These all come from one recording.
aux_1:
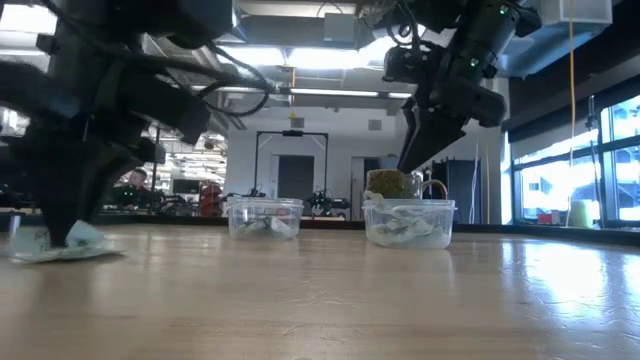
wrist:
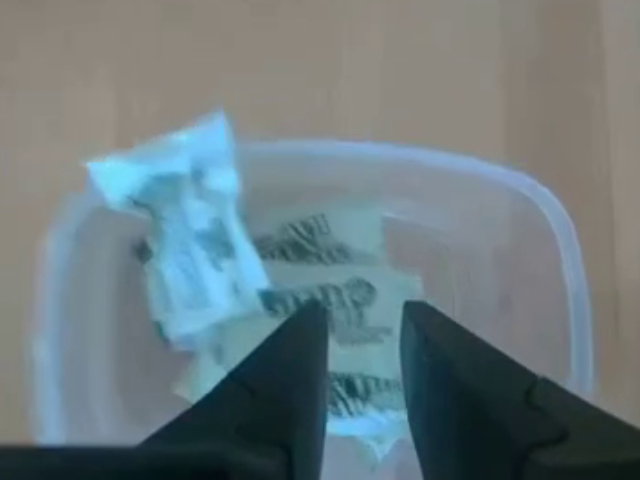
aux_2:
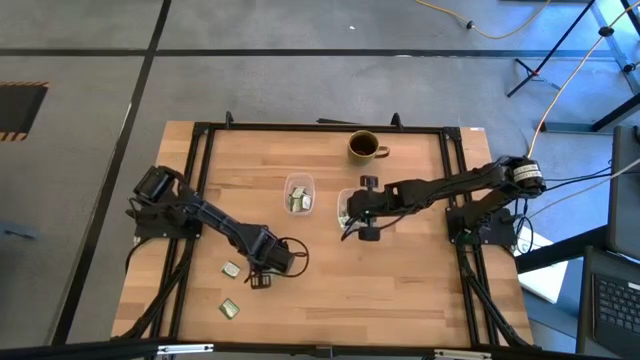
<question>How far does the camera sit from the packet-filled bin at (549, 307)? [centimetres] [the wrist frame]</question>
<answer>About 22.0 centimetres.</answer>
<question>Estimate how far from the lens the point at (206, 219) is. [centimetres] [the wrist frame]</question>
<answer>About 15.2 centimetres.</answer>
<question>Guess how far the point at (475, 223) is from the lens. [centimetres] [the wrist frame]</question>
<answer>About 21.5 centimetres.</answer>
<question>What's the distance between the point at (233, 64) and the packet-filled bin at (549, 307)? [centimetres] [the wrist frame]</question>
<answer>About 14.4 centimetres.</answer>
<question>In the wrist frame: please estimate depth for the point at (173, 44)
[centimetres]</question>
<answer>About 19.1 centimetres.</answer>
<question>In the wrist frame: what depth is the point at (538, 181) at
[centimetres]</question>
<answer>About 22.4 centimetres.</answer>
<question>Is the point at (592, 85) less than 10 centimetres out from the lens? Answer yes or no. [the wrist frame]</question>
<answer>No.</answer>
